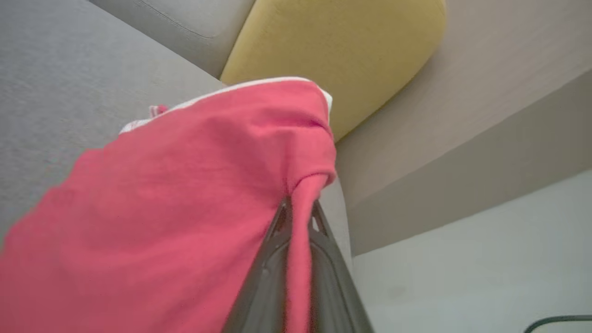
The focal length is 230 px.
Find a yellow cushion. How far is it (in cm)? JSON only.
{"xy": [354, 44], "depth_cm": 38.3}
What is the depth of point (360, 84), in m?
0.437
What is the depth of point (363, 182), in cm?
47.6
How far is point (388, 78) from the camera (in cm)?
42.8
